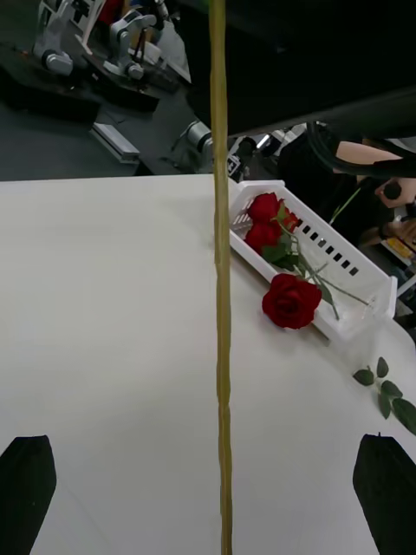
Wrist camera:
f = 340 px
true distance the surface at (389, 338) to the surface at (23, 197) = 82.3 cm
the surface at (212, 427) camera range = 36.7 cm
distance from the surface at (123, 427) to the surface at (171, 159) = 290.6 cm
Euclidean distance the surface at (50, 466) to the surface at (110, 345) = 27.6 cm
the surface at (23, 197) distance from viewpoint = 46.7 cm
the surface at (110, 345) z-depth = 37.2 cm
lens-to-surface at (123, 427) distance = 31.4 cm
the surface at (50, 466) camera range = 10.2 cm
